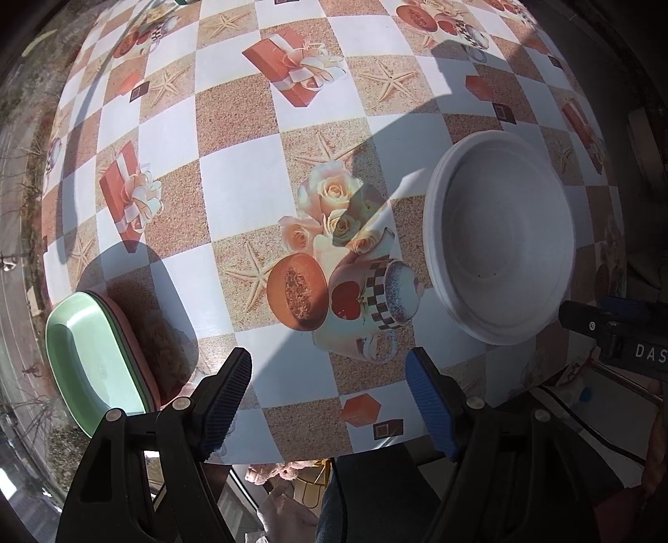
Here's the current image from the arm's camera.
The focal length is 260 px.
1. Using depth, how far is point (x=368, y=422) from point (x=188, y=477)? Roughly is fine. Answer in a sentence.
It's about 169 millimetres.
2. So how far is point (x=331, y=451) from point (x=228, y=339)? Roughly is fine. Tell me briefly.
Just about 128 millimetres.
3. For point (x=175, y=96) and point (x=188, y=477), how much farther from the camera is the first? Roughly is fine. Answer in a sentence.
It's 105 millimetres farther away.
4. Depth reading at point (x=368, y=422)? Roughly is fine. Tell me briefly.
Maybe 183 millimetres.
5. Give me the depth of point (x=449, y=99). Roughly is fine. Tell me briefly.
152 millimetres from the camera.
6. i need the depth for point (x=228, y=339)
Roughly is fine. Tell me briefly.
Approximately 174 millimetres.
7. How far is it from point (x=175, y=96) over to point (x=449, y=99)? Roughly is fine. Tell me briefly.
approx 231 millimetres
